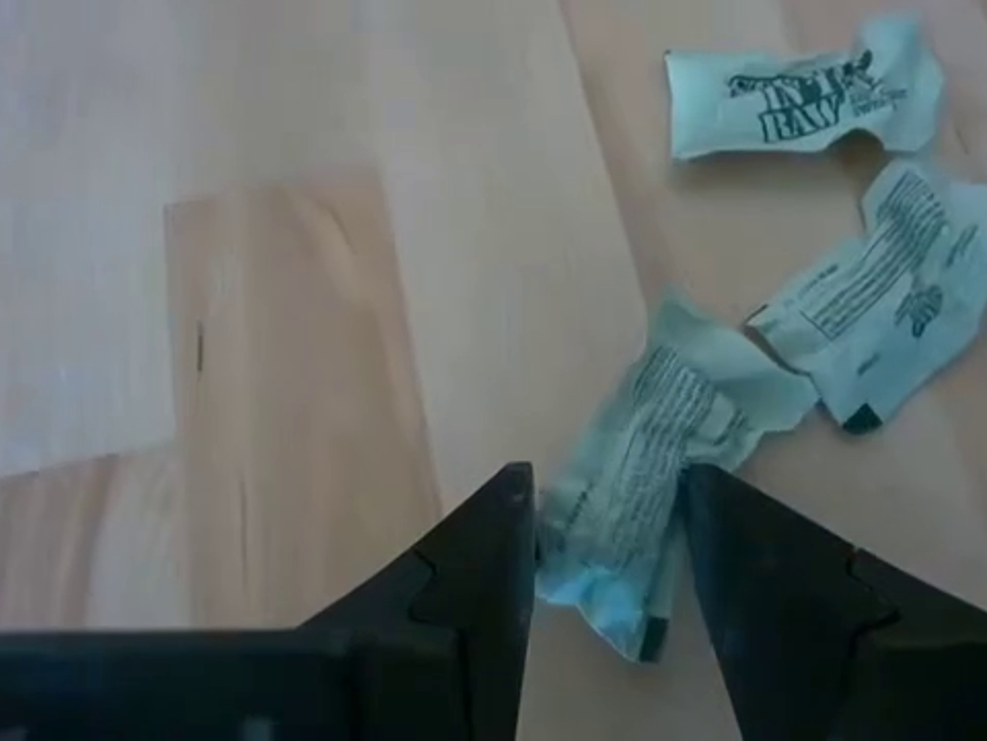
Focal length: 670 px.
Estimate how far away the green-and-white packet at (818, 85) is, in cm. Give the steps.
True size ≈ 5.6 cm
Edge pixels: (672, 91), (943, 81)
Size in the image = √((943 − 672)² + (91 − 81)²) = 271 px
Distance = focal length × true size / size in the image = 670 × 5.6 / 271 = 13.8 cm
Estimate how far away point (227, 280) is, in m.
0.122
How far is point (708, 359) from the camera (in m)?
0.115
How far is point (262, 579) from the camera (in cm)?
10.8
